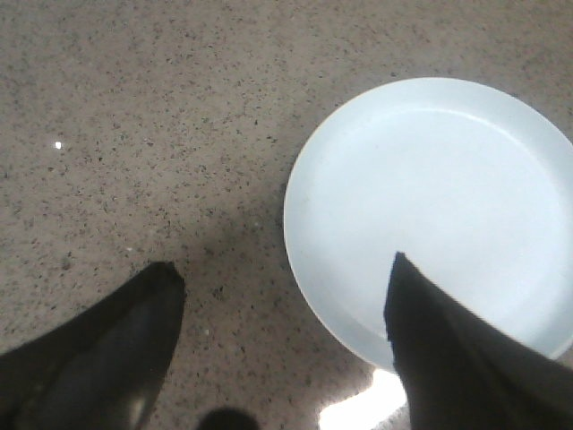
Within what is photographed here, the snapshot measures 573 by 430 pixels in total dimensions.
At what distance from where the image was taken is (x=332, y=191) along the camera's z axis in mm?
270

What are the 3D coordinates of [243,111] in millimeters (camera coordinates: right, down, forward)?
(-30, -56, 294)

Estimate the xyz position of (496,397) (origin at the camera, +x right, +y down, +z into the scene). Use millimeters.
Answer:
(33, 32, 70)

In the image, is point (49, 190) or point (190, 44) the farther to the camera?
point (190, 44)

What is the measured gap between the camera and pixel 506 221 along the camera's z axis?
0.267 m

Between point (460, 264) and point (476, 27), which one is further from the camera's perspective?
point (476, 27)

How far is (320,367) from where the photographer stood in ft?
0.812

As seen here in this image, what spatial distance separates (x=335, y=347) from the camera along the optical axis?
0.251 meters

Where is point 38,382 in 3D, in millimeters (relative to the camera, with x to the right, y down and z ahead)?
(-36, 27, 65)

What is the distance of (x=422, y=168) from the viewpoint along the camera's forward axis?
277mm

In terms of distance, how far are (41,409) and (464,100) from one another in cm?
27.7

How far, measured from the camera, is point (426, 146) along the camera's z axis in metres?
0.282

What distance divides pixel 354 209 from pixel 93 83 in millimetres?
195

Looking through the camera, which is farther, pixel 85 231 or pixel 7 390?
pixel 85 231

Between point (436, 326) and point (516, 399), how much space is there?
2.5 centimetres

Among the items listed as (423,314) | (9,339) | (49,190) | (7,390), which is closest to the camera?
(7,390)

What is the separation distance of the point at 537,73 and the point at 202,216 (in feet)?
0.803

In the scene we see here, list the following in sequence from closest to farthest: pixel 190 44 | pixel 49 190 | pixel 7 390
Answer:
pixel 7 390, pixel 49 190, pixel 190 44

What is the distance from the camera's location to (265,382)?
245mm

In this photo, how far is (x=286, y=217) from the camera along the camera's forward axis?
0.252 meters

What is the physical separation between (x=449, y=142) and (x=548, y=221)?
0.074 meters

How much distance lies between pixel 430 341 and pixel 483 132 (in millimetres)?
222

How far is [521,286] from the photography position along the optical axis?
256 millimetres
